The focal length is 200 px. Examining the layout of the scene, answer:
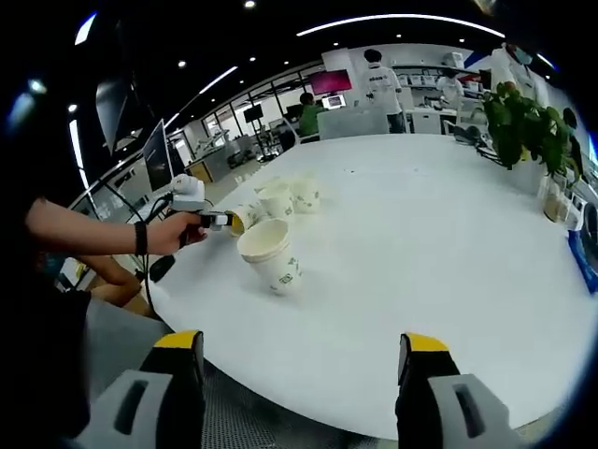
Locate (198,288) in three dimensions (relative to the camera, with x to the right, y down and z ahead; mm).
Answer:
(-210, 100, 360)

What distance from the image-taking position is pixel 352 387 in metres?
0.16

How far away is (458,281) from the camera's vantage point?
20.5 cm

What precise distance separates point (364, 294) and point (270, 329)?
0.14 metres

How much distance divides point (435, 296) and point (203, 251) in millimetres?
511

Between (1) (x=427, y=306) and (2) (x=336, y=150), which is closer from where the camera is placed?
(1) (x=427, y=306)

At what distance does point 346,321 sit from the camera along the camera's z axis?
0.23 meters

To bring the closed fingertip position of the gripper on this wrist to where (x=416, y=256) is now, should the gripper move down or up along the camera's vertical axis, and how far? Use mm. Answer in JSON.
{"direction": "up", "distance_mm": 29}

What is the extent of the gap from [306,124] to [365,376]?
2.71 meters

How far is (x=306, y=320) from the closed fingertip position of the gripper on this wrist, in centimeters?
12.9

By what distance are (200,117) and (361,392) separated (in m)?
7.03

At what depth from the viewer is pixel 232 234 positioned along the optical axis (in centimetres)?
45.2

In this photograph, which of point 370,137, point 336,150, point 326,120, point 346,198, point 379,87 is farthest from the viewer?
point 379,87

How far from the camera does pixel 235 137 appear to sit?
504.1 centimetres

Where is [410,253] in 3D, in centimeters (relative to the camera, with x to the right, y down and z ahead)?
(17.5, 2.1, 27.5)

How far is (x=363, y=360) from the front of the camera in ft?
0.59

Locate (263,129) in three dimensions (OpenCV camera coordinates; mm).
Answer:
(-989, -3036, 4740)

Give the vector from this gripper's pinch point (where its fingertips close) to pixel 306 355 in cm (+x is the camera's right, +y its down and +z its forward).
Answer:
(-0.3, 8.3, 7.8)

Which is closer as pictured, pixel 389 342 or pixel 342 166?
pixel 389 342

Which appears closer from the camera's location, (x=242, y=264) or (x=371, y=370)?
(x=371, y=370)

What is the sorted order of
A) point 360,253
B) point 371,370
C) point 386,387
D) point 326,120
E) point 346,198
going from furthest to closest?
point 326,120 > point 346,198 > point 360,253 > point 371,370 > point 386,387

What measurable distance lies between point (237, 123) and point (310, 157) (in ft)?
18.08

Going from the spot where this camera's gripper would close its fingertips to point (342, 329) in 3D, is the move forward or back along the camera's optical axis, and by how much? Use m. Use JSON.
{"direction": "forward", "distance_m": 0.093}

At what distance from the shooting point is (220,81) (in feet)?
12.35

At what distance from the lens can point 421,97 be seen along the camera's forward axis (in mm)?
3158

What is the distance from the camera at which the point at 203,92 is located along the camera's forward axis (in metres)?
3.49

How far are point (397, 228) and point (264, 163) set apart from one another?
4.51 meters
